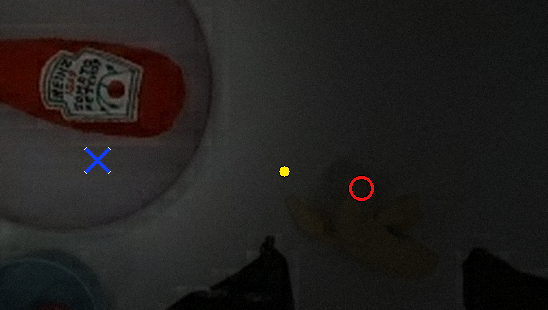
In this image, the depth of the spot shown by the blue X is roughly 57.9 centimeters.
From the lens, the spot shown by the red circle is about 58.8 centimeters away.
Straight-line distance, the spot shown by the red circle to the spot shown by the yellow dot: 6.8 centimeters.
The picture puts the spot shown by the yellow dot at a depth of 58.9 centimeters.
